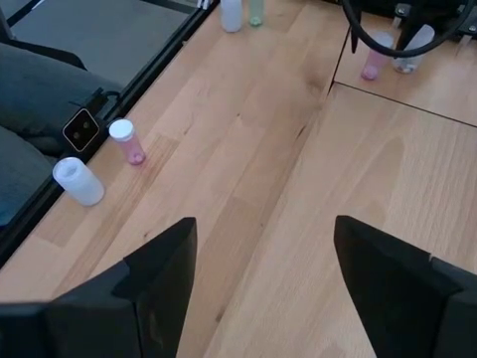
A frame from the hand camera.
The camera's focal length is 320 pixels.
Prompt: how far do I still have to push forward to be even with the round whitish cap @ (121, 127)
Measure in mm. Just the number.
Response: 259

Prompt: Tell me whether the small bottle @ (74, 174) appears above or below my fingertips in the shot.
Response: Above.

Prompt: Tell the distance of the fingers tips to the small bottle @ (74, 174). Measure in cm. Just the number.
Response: 29.3

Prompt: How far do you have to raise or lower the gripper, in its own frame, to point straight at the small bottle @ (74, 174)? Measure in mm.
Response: 59 down

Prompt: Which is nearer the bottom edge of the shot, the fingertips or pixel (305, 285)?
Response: Pixel (305, 285).

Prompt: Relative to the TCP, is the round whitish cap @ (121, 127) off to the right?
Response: No.

